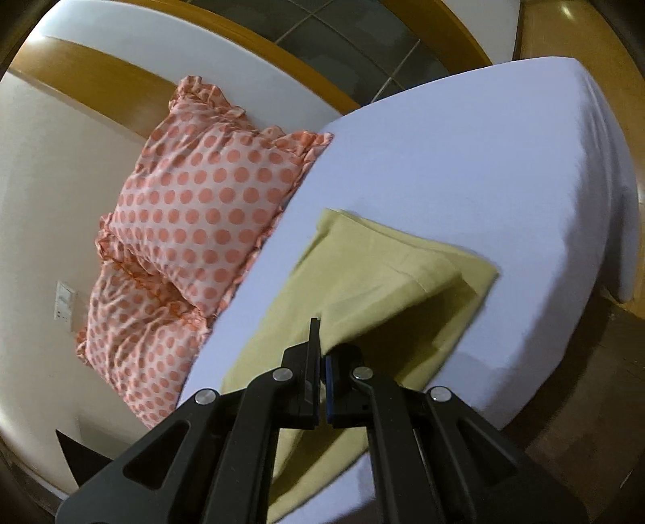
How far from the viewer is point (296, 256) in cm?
28.4

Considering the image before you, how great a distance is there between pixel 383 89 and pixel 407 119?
3.264ft

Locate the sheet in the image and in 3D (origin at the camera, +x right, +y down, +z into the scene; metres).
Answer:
[463, 161], at (0.097, -0.070, 0.141)

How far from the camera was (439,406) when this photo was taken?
6.0 cm

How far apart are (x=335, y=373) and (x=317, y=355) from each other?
0.040 feet

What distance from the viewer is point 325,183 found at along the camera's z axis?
0.336 m

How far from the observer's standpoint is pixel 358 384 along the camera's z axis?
7.6 cm

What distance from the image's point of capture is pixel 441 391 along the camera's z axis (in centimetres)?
6.6

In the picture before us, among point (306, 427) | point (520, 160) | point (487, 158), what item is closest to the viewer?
point (306, 427)

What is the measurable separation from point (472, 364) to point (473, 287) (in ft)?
0.117

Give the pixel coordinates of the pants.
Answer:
(382,278)

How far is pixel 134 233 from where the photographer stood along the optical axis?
42.4 cm

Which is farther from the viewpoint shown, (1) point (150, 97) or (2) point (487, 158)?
(1) point (150, 97)

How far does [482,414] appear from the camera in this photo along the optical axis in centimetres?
6.9

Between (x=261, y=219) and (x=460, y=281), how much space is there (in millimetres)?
379

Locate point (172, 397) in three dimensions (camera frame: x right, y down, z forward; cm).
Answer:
(-38.0, 34.2, 47.7)

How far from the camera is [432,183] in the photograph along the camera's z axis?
0.520 ft

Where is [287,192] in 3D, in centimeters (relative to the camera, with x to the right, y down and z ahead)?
(-6.3, -12.9, 43.8)

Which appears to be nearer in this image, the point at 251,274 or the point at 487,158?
the point at 487,158
